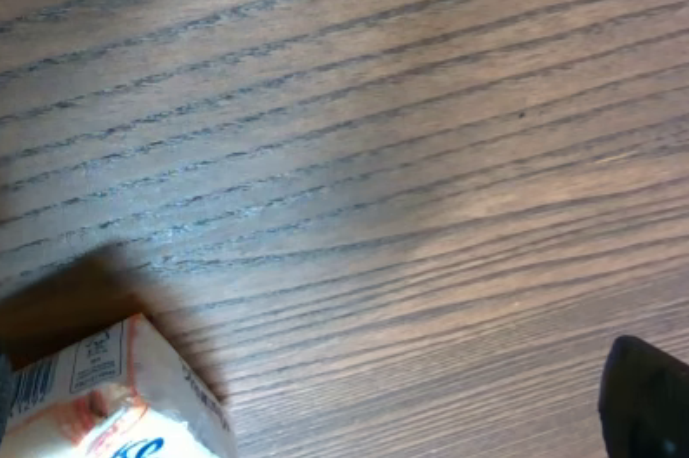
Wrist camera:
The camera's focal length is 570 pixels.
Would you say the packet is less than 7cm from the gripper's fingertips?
Yes
